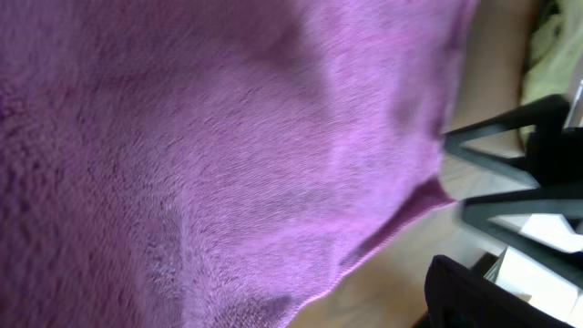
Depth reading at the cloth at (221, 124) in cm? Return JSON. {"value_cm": 12.0}
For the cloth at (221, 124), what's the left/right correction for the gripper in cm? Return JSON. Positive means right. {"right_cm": -2.8}
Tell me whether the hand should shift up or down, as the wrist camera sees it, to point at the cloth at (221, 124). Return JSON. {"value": "up"}
